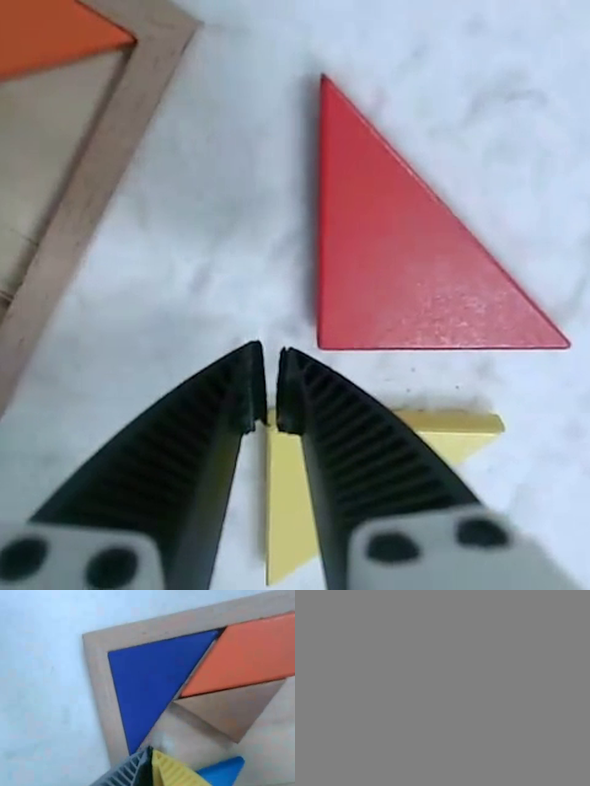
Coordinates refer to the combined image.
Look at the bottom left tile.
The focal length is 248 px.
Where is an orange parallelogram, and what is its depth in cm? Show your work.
Pixel: (264, 646)
Opposite edges: (255, 620), (268, 681)
Span in pixels = sqrt((268 - 255)**2 + (681 - 620)**2) = 62 px
True span ~ 2.5 cm
Distance from the camera = focal length * true span / span in pixels = 248 * 2.5 / 62 = 10.0 cm
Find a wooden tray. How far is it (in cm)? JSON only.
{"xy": [99, 701], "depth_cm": 11.3}
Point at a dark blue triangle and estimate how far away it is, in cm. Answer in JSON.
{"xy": [149, 682], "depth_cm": 10.7}
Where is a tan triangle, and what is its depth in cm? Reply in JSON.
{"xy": [233, 709], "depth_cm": 10.8}
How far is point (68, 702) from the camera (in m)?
0.120
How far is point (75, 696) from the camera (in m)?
0.119
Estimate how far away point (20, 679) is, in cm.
11.9
